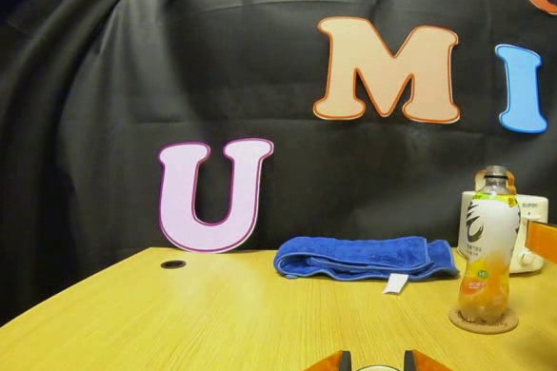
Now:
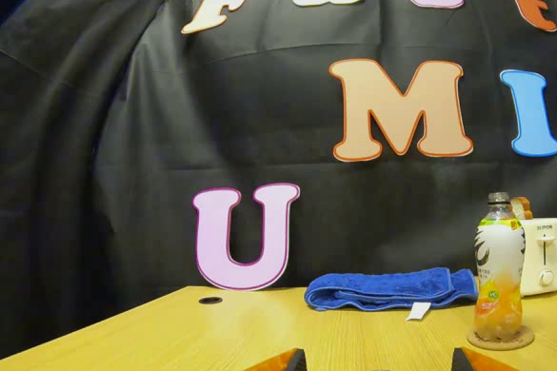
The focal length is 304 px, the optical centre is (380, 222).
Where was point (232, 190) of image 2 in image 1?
[202, 145]
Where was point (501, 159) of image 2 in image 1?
[487, 131]
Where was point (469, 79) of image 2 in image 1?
[464, 48]
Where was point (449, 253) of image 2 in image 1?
[426, 221]
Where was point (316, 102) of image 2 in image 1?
[300, 57]
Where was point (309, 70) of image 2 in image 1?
[297, 25]
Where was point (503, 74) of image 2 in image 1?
[498, 48]
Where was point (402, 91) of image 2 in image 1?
[392, 53]
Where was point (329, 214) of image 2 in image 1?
[303, 173]
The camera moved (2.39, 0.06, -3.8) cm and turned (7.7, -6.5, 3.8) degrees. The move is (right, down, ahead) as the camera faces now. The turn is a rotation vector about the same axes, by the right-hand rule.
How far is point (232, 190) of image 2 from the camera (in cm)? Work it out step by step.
In image 1: (202, 145)
Lens distortion: too large to triangulate
Estimated depth ≈ 84.0 cm
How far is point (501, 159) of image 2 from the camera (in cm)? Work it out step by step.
In image 1: (487, 131)
Lens distortion: too large to triangulate
Estimated depth ≈ 87.7 cm
